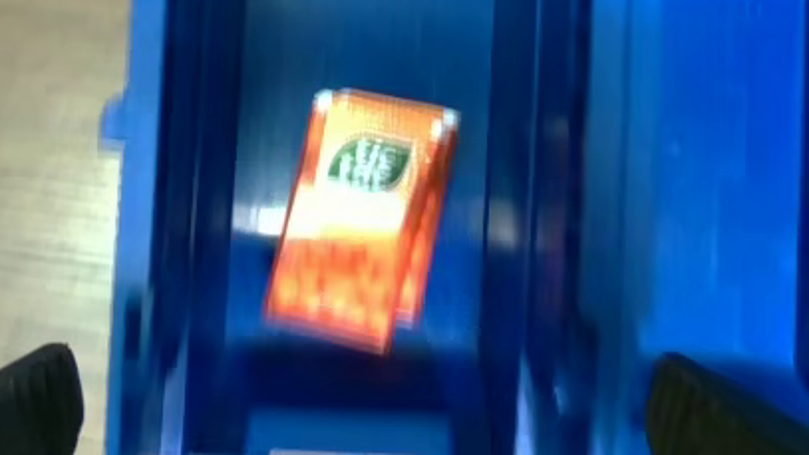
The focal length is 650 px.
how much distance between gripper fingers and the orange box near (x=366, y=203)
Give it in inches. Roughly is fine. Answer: 3
